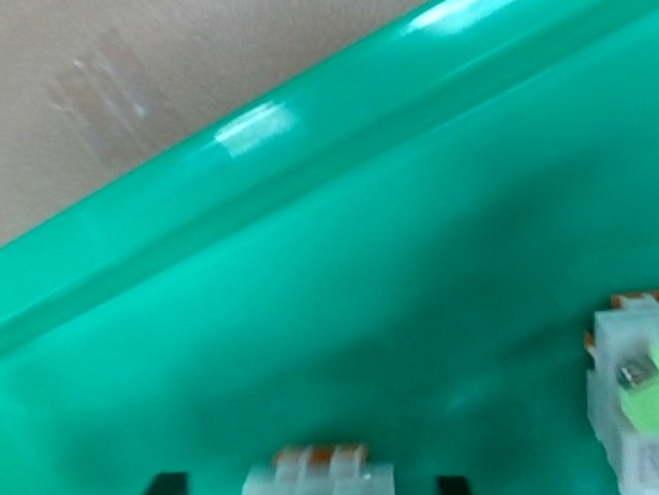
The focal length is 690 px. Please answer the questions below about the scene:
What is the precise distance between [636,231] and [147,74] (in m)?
0.117

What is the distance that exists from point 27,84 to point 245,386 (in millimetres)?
88

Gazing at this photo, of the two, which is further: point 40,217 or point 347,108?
point 40,217

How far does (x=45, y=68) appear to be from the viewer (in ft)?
0.513

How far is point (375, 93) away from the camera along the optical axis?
0.127 meters

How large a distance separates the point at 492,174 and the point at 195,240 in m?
0.068

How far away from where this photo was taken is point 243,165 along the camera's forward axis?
0.133 metres

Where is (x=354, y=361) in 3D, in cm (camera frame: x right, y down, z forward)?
(0.6, 2.8, 17.2)

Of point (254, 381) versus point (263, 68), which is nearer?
point (263, 68)

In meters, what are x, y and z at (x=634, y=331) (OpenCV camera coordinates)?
(0.065, 0.018, 0.144)

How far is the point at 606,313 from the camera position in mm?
155

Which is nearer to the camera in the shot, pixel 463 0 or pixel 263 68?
pixel 463 0

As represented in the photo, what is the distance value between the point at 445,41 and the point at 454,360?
8.1cm

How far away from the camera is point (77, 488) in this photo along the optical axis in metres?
0.187

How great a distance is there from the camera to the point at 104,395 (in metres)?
0.180

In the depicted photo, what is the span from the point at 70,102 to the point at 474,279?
0.101m

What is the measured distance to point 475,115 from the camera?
5.94 inches

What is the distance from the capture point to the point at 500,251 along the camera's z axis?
0.526 feet

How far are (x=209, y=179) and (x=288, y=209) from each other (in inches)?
1.20

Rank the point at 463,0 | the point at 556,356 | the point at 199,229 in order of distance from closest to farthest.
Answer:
the point at 463,0 < the point at 199,229 < the point at 556,356

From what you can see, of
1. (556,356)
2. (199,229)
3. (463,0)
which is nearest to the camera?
(463,0)

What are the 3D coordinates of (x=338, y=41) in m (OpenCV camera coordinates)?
(0.002, -0.044, 0.149)

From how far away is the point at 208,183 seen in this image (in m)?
0.134
